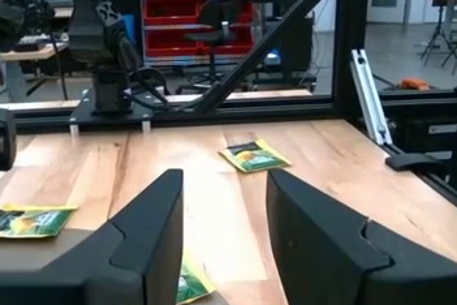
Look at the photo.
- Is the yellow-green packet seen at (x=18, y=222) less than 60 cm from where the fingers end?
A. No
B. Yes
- B
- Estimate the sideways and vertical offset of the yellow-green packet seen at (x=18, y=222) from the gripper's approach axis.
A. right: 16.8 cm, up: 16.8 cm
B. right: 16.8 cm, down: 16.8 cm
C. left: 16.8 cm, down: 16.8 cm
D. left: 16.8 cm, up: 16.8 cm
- C
